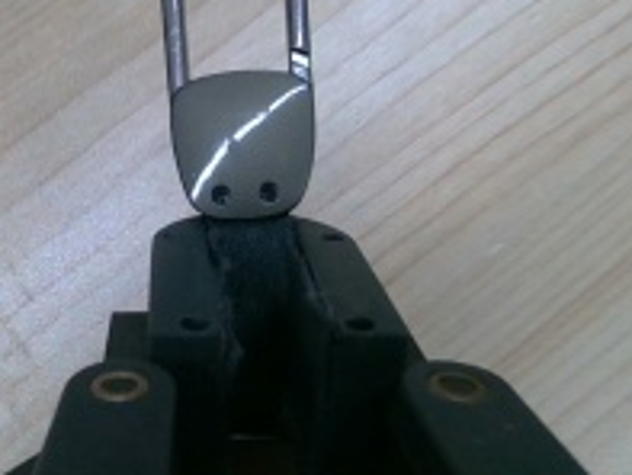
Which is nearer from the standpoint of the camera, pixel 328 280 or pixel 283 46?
pixel 328 280

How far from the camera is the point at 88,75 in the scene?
0.490 feet

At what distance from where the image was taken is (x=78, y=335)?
145 mm

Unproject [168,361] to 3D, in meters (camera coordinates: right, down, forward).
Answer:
(-0.017, 0.014, 0.078)

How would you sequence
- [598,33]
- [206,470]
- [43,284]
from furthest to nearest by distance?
[598,33], [43,284], [206,470]

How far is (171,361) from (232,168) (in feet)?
0.096

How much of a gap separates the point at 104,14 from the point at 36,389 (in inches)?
3.34

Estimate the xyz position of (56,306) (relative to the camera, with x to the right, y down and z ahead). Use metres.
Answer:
(-0.056, 0.015, 0.144)

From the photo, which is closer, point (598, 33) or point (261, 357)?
point (261, 357)

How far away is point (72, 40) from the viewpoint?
14.9 cm

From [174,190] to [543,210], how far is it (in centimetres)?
7.9

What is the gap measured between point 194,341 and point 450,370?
2.8 cm

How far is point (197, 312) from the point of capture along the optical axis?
8.3 centimetres

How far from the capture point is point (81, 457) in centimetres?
6.0

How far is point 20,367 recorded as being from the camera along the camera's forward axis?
0.466 feet

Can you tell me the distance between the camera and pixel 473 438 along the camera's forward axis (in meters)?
0.070

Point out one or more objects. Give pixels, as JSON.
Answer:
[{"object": "grey metal snap-hook clip", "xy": [235, 59]}]

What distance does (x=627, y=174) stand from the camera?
0.165m
